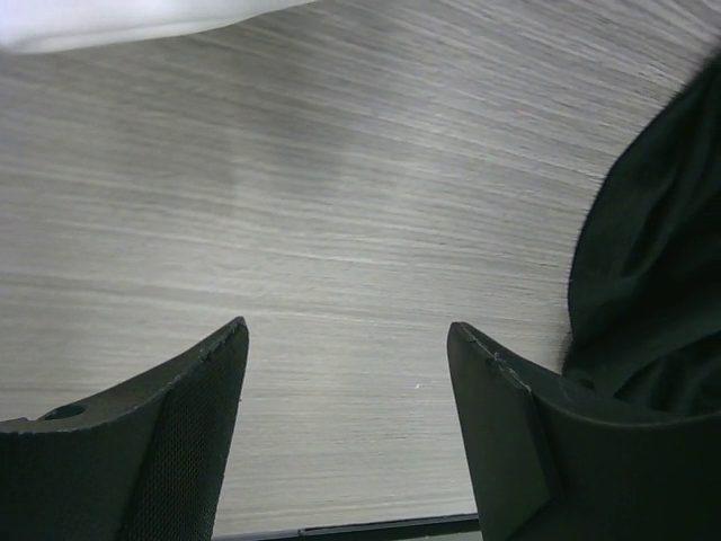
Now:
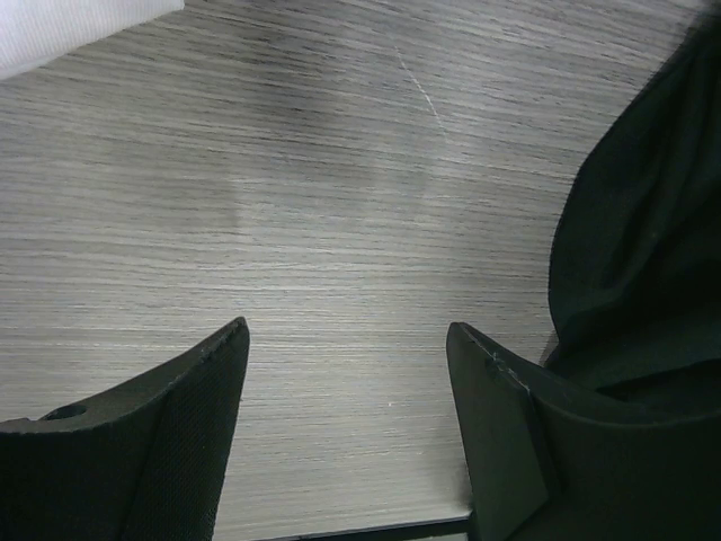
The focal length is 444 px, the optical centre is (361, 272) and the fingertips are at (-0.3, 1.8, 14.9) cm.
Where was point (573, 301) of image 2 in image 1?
[592, 290]
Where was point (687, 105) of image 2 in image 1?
[702, 120]
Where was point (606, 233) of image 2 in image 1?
[627, 228]
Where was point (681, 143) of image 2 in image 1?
[695, 152]
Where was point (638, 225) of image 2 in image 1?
[655, 221]
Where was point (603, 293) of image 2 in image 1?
[621, 281]
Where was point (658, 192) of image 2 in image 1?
[674, 192]
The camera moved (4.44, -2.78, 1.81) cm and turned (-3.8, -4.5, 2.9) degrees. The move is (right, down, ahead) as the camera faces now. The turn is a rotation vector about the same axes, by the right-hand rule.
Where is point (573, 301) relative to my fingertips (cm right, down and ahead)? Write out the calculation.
Same point in image 1: (592, 290)
Lens distortion: small
With the camera's turn undone = (592, 290) rotated by (3.8, 4.5, -2.9) degrees = (638, 248)
Parallax in x = 638 - 573 = 65 px
Pixels from centre = 638 - 361 = 277 px
Depth = (focal length * move right - pixels from centre * move ahead) / parallax = (444 * 4.44 - 277 * 1.81) / 65 = (1971.36 - 501.37) / 65 = 1469.99 / 65 = 22.6 cm
Right of the camera = (x - centre x) * depth / focal length = (573 - 361) * 22.6 / 444 = 10.8 cm
Down from the camera = (y - centre y) * depth / focal length = (301 - 272) * 22.6 / 444 = 1.5 cm
Offset = (right, down, depth) - fingertips = (10.8, 1.5, 22.6) - (-0.3, 1.8, 14.9) = (11.1, -0.3, 7.7) cm
Between the fingers? no
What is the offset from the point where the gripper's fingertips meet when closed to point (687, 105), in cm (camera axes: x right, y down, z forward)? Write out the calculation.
Same point in image 1: (702, 120)
Lens distortion: small
With the camera's turn undone = (702, 120) rotated by (3.8, 4.5, -2.9) degrees = (762, 55)
Parallax in x = 762 - 687 = 75 px
Pixels from centre = 762 - 361 = 401 px
Depth = (focal length * move right - pixels from centre * move ahead) / parallax = (444 * 4.44 - 401 * 1.81) / 75 = (1971.36 - 725.81) / 75 = 1245.55 / 75 = 16.6 cm
Right of the camera ≈ 12.4 cm
Down from the camera ≈ -6.3 cm
Offset = (right, down, depth) - fingertips = (12.4, -6.3, 16.6) - (-0.3, 1.8, 14.9) = (12.7, -8.1, 1.7) cm
Between the fingers? no
